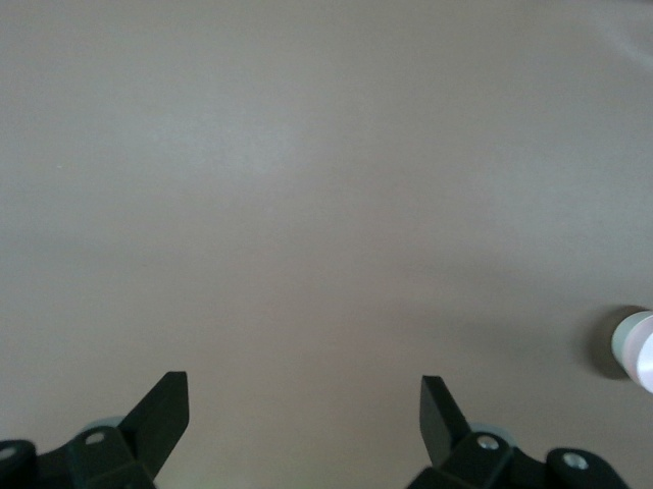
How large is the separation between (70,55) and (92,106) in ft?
0.270

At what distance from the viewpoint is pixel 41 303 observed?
0.662 m

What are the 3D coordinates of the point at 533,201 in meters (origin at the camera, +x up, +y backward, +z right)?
(0.072, -0.589, 0.304)

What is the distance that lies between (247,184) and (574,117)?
19.50 inches

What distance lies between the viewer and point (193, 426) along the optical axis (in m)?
0.671

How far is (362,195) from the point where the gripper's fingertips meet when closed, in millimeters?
468

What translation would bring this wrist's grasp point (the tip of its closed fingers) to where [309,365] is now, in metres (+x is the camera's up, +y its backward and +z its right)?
(-0.127, -0.479, -0.022)

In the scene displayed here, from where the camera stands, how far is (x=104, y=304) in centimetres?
65.5

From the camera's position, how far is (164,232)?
633 mm

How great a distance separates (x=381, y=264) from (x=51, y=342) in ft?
1.886

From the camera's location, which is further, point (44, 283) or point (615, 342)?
point (44, 283)

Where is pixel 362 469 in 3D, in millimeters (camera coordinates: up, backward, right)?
(-369, -657, 55)

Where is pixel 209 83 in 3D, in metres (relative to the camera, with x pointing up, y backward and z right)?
(0.253, -0.600, -0.183)

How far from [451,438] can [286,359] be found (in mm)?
556

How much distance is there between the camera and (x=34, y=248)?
651mm

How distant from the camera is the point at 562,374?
616 millimetres

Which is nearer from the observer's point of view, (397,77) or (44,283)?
(397,77)

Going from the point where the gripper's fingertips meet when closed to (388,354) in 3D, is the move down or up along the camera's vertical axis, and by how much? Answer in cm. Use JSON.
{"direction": "down", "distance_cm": 10.6}

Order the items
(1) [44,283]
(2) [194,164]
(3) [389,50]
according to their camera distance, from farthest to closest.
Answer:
1. (1) [44,283]
2. (2) [194,164]
3. (3) [389,50]

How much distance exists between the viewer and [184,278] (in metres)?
0.640

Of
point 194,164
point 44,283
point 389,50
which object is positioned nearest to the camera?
point 389,50

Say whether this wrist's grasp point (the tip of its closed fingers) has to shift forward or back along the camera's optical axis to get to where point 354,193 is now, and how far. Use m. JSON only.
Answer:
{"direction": "forward", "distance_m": 0.441}

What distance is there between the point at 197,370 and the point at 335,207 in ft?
1.165

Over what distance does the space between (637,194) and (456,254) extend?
27.5cm

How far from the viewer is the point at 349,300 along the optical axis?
626 mm

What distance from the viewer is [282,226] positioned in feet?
2.031

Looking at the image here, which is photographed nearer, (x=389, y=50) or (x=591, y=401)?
(x=389, y=50)
